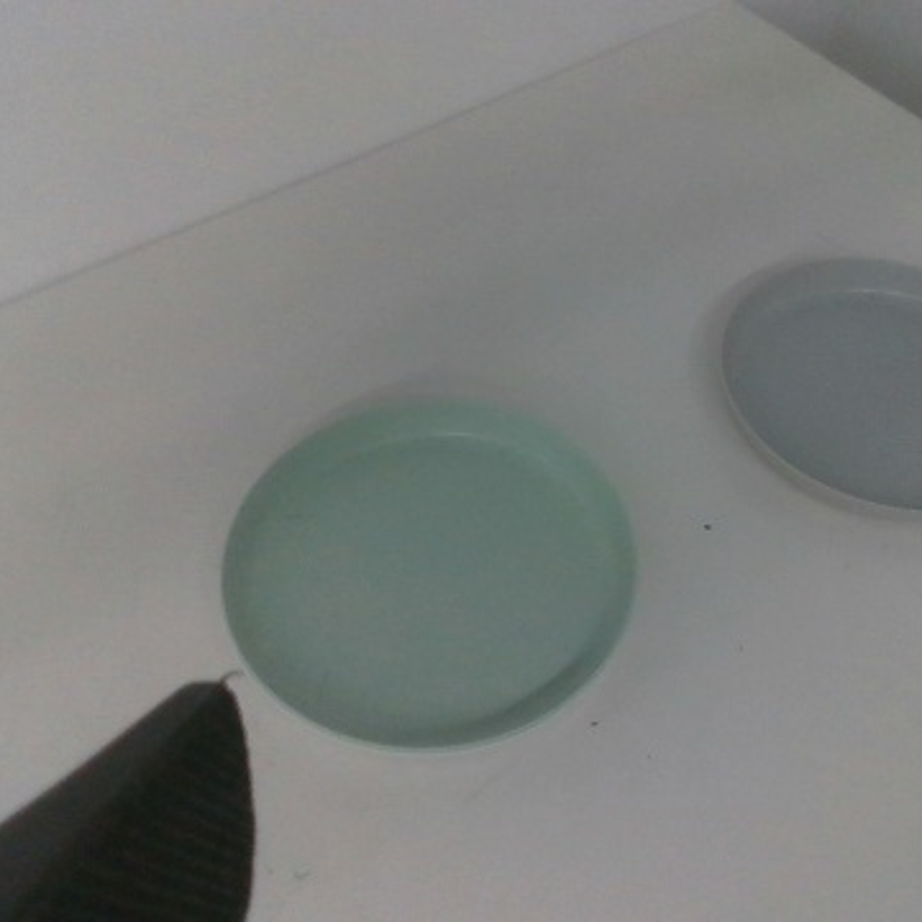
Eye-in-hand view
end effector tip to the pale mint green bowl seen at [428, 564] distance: 44.7 cm
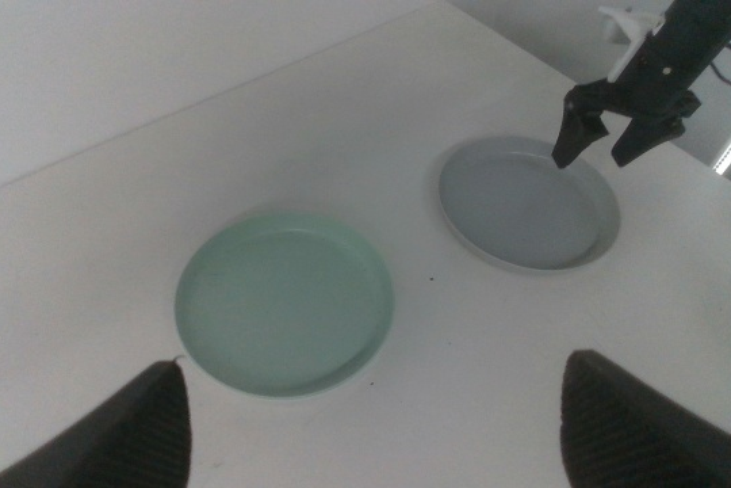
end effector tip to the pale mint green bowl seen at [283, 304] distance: 44.2 cm
